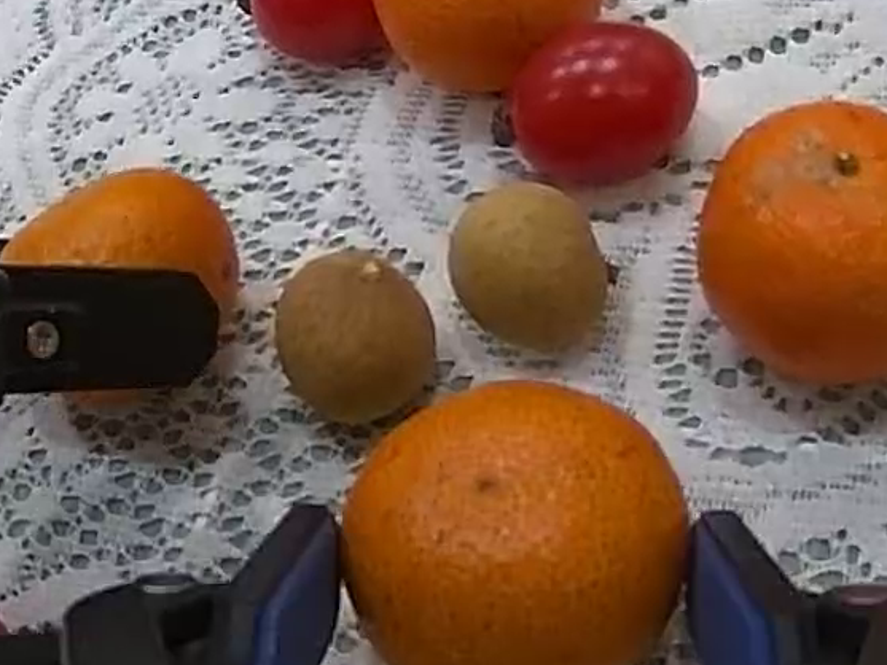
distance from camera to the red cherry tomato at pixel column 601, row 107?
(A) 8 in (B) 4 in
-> A
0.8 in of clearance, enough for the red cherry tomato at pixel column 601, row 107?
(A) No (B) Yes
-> A
